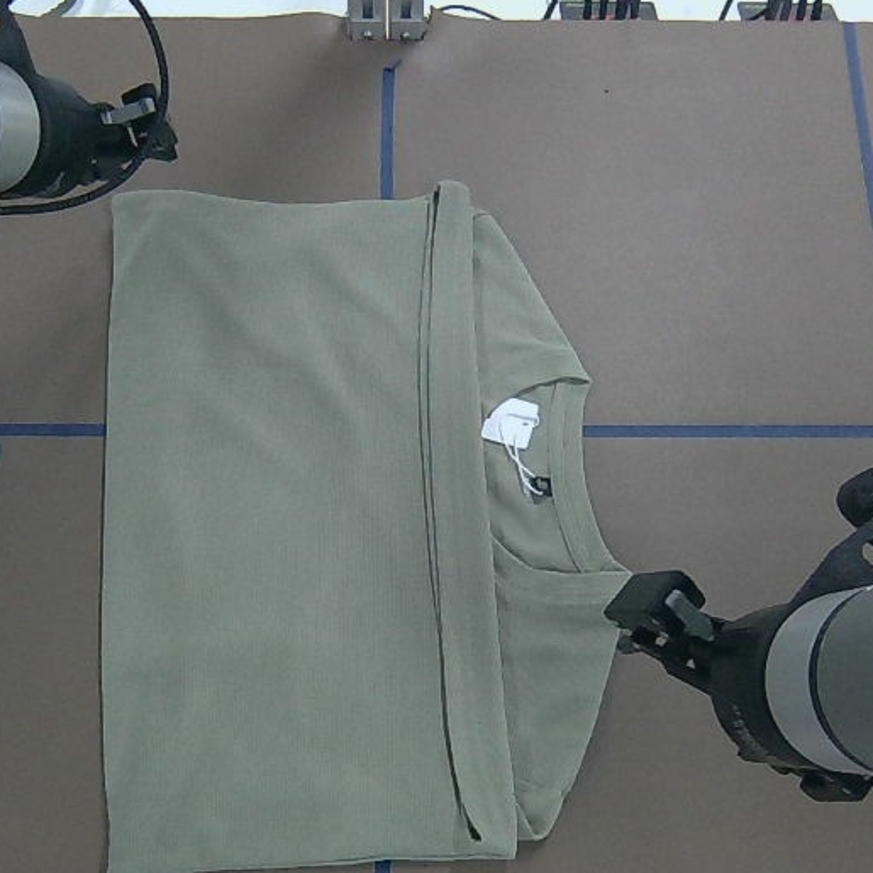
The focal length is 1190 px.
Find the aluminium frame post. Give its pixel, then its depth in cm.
(385, 2), 99.1 cm
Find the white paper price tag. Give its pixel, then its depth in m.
(512, 424), 0.897 m
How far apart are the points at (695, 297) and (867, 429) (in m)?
0.168
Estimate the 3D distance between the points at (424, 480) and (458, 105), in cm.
36.2
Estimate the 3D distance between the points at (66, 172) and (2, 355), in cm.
23.9
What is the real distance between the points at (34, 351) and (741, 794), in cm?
62.3
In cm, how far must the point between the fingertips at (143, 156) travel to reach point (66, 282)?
13.1
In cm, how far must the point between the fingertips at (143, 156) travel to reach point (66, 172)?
15.5
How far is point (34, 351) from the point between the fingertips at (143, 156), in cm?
17.5
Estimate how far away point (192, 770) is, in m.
0.793
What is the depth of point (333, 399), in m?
0.895
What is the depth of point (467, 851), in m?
0.781
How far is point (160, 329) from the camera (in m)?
0.910
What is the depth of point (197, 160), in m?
0.985
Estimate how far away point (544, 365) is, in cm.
91.2
